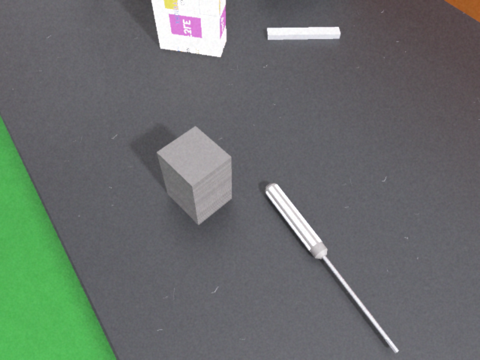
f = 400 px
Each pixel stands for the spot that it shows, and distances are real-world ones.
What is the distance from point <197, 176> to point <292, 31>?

About 10 inches

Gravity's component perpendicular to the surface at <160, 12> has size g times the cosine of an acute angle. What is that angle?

About 90°

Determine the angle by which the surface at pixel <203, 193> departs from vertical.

About 0°

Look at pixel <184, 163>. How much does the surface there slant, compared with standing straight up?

About 90°

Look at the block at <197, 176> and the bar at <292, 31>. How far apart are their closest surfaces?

About 8 inches

